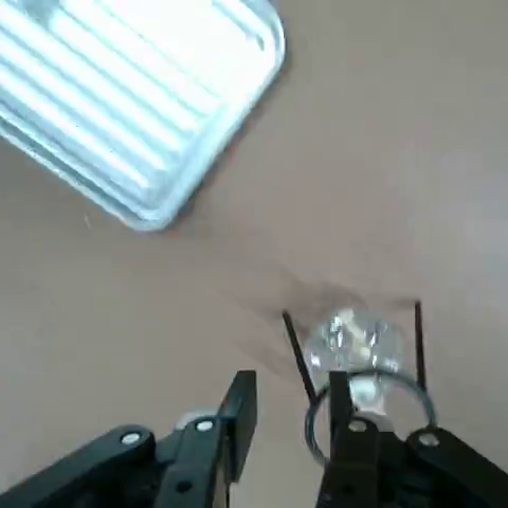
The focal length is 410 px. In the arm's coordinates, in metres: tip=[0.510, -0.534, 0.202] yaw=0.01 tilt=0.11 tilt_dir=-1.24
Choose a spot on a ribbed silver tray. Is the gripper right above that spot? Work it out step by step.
Ribbed silver tray: at (126, 94)
Going straight down, the gripper lands at: (301, 264)
Offset right in the image ≈ -0.135 m
Offset up in the image ≈ 0.140 m
Image right, in the arm's axes = (cos(yaw), sin(yaw)) = (cos(0.01), sin(0.01)) = (1.000, 0.010)
Image up, in the arm's axes = (-sin(yaw), cos(yaw)) = (-0.010, 1.000)
Move = offset right × image right + offset up × image up = -0.135 × (1.000, 0.010) + 0.140 × (-0.010, 1.000) = (-0.136, 0.139) m
New position = tip + move = (0.510, -0.534) + (-0.136, 0.139) = (0.374, -0.395) m
Distance to move = √((-0.136)² + 0.139²) = 0.194 m
Lined up (within 0.02 m)? 0.194 ≥ 0.02, so no
